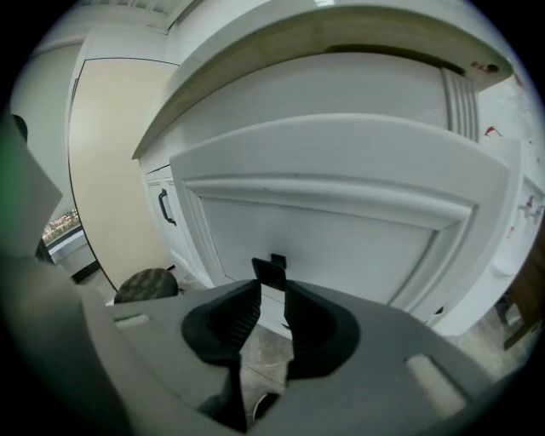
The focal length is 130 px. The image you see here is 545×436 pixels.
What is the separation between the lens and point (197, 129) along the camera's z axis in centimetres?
16.9

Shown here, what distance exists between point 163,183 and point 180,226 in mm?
147

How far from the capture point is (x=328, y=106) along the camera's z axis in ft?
0.289

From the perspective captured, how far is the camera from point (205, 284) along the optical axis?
1.581 ft

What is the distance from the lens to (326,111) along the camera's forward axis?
0.091m

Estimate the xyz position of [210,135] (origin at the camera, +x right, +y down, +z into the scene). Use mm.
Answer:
(-93, -122, 162)

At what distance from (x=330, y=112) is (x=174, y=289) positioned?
69.1 cm

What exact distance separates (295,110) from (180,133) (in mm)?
230

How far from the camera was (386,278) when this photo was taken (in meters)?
0.117

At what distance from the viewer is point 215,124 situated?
0.492 ft

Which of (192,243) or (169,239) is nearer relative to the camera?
(192,243)

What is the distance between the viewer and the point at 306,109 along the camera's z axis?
0.321ft

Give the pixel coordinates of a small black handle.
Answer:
[271,266]

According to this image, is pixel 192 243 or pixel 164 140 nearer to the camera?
pixel 164 140

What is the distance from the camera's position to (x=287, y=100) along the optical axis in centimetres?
10.0

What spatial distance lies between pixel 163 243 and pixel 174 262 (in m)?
0.144

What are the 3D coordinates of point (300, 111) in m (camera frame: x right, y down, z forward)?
(0.026, -0.101, 0.101)

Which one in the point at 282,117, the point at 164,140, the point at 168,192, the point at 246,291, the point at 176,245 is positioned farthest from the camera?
the point at 176,245
